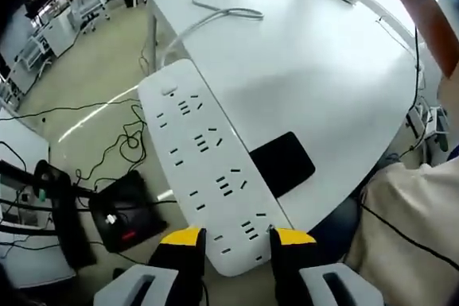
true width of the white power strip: 7.1 cm.
